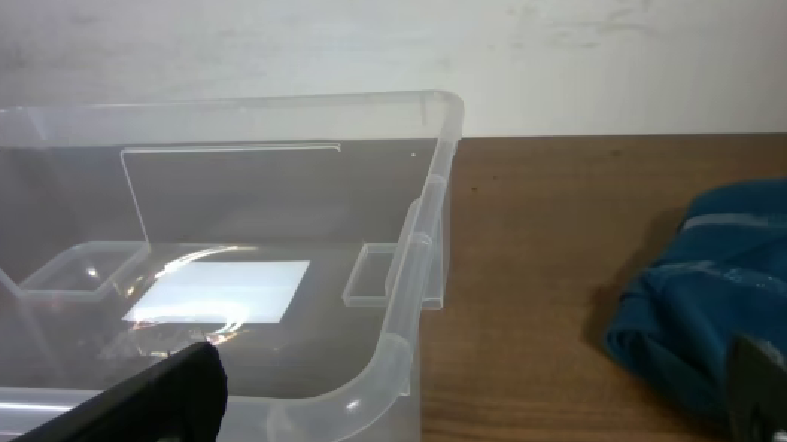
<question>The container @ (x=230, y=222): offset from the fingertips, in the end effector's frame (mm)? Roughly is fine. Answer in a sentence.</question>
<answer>In the gripper's own frame, the offset from the fingertips to the container @ (x=230, y=222) is 194 millimetres to the left, 125 millimetres down and 293 millimetres forward.</answer>
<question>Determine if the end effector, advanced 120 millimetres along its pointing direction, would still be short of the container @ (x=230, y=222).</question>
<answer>Yes</answer>
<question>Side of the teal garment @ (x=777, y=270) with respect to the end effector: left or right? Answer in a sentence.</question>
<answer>Relative to my fingers, the teal garment is on my right.</answer>
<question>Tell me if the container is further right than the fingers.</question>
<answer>No</answer>
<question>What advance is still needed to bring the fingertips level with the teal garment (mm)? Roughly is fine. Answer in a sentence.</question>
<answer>The approach-axis offset between the TCP and the teal garment is 169 millimetres.</answer>
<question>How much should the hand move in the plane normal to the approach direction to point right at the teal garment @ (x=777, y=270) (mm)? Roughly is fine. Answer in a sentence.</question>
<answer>To center the teal garment @ (x=777, y=270) on the tool axis, the gripper moves 191 millimetres to the right and 89 millimetres down.</answer>
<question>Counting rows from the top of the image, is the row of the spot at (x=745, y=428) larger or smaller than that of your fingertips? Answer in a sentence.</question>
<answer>The row number is larger for the spot at (x=745, y=428).</answer>
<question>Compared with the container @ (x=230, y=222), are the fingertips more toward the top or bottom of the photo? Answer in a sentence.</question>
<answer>The fingertips are closer to the bottom edge than the container @ (x=230, y=222).</answer>
